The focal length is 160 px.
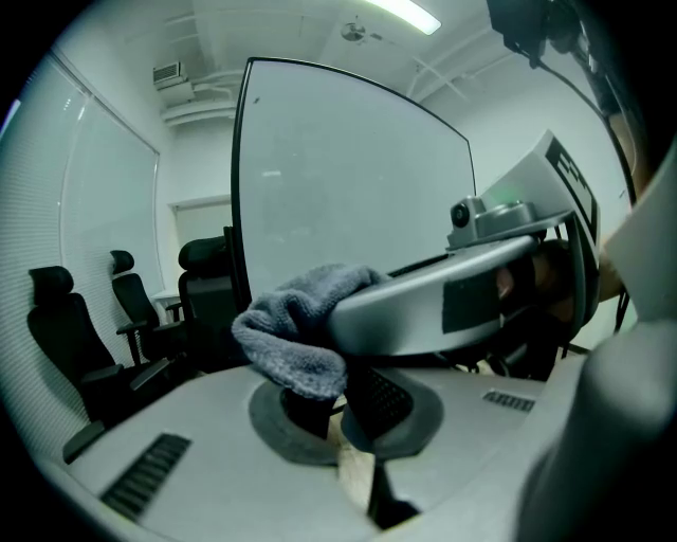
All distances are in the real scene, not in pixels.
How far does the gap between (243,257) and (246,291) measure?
7.9cm

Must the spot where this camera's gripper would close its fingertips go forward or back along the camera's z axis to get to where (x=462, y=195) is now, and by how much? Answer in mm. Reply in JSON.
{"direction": "forward", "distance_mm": 499}

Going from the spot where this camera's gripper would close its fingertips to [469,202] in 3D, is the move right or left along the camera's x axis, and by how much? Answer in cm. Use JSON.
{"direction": "right", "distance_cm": 9.0}

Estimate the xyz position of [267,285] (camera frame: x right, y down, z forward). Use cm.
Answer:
(-17.5, 3.5, 36.4)

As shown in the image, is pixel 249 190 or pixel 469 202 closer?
pixel 469 202

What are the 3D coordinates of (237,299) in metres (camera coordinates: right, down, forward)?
(-0.238, 0.066, 0.333)

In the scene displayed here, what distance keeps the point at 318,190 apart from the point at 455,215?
0.345m

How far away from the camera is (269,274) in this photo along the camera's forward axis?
0.364 meters

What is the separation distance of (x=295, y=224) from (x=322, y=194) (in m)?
0.105

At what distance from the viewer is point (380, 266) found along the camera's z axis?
0.481m

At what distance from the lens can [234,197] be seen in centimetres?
30.5

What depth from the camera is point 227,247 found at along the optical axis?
0.309m

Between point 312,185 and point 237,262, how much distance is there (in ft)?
0.843

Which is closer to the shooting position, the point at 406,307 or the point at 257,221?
the point at 406,307

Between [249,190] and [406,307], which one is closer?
[406,307]

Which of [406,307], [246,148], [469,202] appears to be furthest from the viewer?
[246,148]

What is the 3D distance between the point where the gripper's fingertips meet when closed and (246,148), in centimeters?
45.2

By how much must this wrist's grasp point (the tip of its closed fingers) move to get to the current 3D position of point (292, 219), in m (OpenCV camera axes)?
(-0.121, -0.177, 0.256)

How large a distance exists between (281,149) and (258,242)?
238 millimetres

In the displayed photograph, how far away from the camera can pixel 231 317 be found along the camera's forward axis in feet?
2.122

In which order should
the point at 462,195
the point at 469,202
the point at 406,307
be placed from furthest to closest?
the point at 462,195 > the point at 469,202 > the point at 406,307

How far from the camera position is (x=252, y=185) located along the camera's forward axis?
31.6 cm

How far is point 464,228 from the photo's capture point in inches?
4.06

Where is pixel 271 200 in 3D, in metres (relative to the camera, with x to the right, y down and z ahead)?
(-0.160, -0.165, 0.339)

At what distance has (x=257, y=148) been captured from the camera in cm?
30.2

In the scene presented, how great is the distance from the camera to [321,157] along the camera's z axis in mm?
362

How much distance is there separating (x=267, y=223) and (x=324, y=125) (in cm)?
31.5
